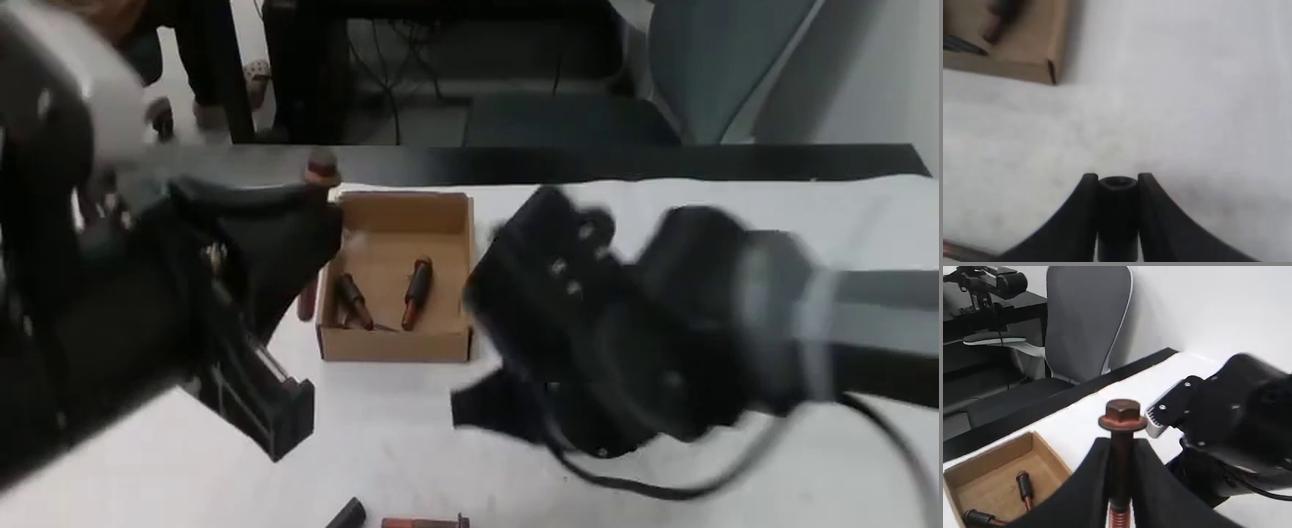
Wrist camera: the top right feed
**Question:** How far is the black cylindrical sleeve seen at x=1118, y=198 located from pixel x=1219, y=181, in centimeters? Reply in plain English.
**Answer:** The distance of the black cylindrical sleeve seen at x=1118, y=198 from pixel x=1219, y=181 is about 15.8 centimeters.

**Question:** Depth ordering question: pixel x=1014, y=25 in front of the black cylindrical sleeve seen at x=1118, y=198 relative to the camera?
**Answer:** Nope.

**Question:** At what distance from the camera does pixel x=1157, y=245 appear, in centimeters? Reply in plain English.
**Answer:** The range from the camera to pixel x=1157, y=245 is 7.5 centimeters.

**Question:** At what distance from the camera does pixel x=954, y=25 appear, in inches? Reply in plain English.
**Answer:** Pixel x=954, y=25 is at a depth of 9.2 inches.

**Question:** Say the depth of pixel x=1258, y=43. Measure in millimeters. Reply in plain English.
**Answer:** Pixel x=1258, y=43 is at a depth of 275 millimeters.

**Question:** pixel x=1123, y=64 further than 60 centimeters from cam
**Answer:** Nope.

